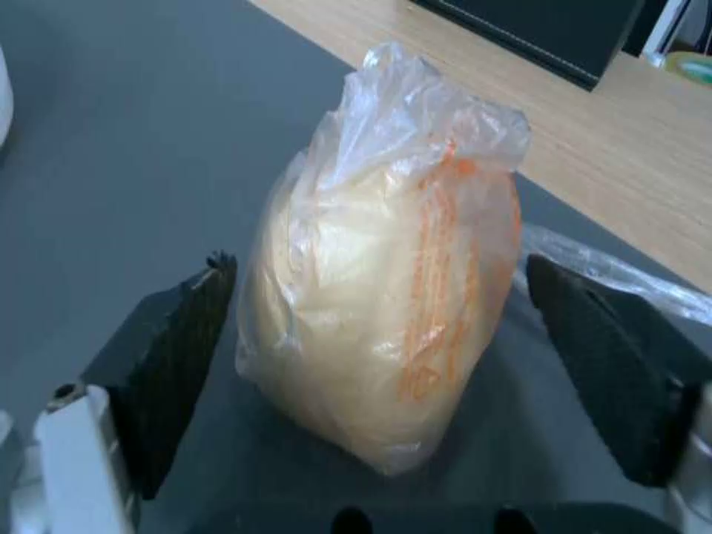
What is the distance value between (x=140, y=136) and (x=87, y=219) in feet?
0.153

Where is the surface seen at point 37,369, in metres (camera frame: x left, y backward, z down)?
(0.100, -0.111, 0.025)

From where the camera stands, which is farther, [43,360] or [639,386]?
[43,360]

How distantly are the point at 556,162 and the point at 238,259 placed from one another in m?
0.173

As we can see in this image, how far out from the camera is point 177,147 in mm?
175

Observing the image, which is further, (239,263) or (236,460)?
(239,263)

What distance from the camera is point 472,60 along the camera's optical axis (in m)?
0.263

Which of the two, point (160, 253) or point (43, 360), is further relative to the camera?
point (160, 253)

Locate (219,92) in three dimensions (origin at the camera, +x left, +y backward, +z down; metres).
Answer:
(0.079, -0.204, -0.074)

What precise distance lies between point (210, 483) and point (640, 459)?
0.350 feet

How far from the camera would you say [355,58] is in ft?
0.808

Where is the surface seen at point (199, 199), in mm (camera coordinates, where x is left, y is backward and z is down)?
(69, -156, -21)

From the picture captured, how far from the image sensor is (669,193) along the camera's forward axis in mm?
194

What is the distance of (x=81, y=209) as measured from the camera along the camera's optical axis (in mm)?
147

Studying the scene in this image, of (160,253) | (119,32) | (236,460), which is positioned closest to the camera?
(236,460)

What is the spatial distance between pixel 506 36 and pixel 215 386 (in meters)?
0.300

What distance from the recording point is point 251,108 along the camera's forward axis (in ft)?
0.650

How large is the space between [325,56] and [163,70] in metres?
0.099

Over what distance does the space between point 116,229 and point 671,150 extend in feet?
0.996

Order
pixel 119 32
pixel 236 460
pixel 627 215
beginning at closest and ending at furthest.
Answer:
1. pixel 236 460
2. pixel 627 215
3. pixel 119 32

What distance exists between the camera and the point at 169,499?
98 mm

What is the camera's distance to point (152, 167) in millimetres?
165

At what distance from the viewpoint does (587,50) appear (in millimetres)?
280
